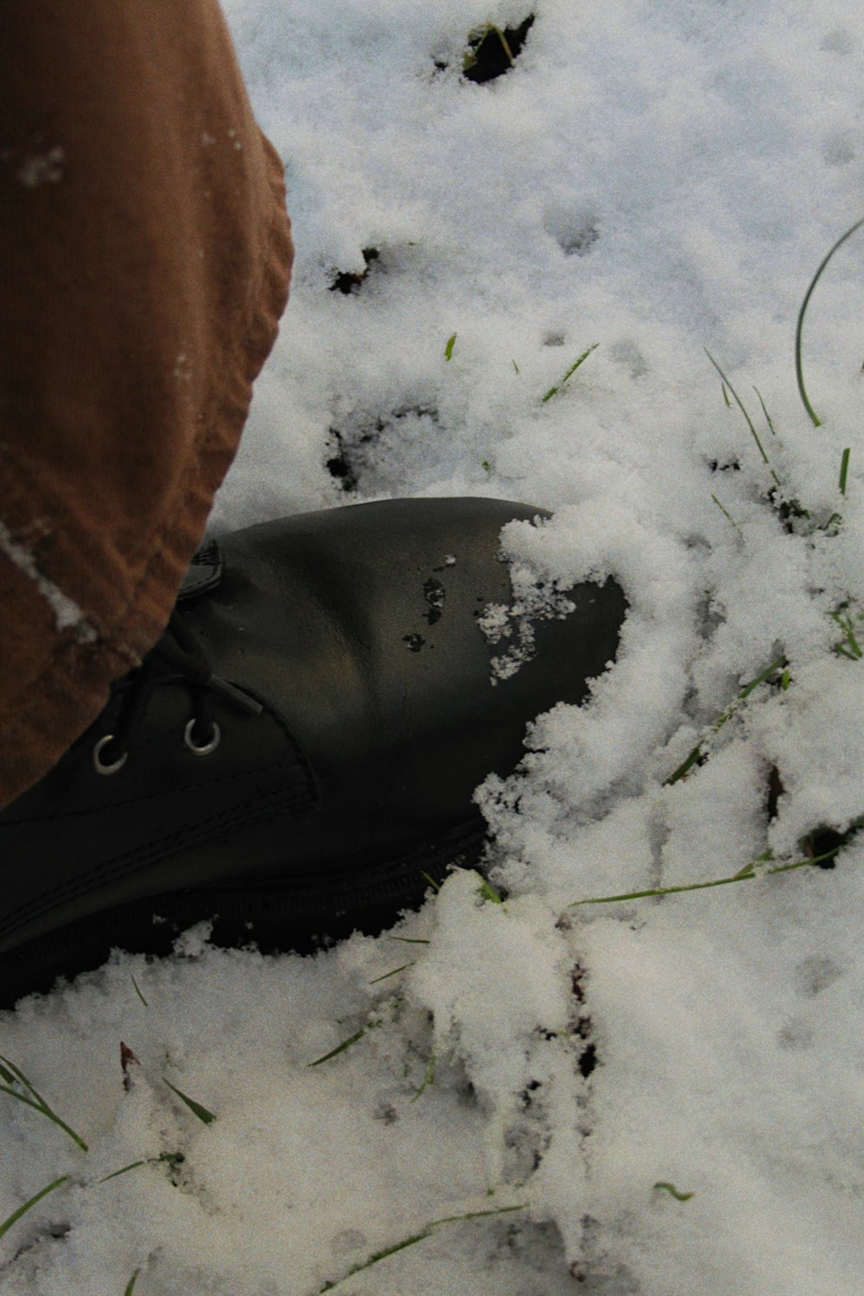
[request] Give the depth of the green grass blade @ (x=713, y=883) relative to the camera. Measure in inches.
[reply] approximately 11.1 in
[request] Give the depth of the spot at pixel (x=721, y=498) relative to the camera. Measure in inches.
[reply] approximately 13.0 in
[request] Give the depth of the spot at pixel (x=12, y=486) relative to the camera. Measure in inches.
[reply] approximately 7.4 in
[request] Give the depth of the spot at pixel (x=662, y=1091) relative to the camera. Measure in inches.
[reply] approximately 10.7 in
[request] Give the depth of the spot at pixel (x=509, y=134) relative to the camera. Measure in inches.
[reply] approximately 14.8 in
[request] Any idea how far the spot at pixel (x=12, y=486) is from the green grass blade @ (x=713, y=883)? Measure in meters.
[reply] approximately 0.163 m
